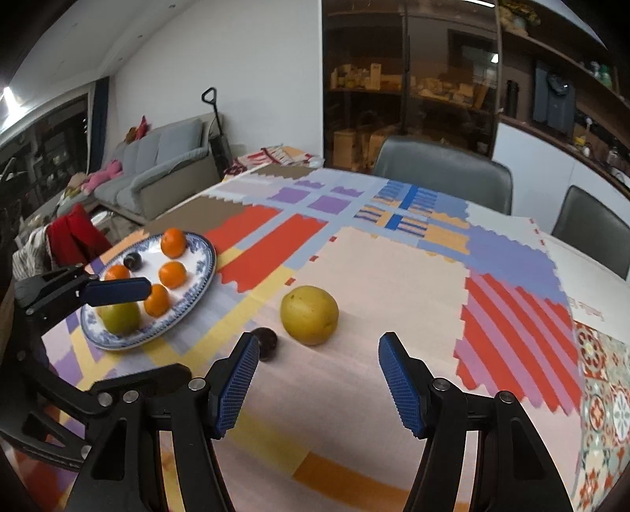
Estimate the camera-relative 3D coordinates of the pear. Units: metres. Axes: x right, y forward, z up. (-0.006, 0.179, -0.033)
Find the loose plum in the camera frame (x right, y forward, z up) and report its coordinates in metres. (-0.041, 0.184, -0.057)
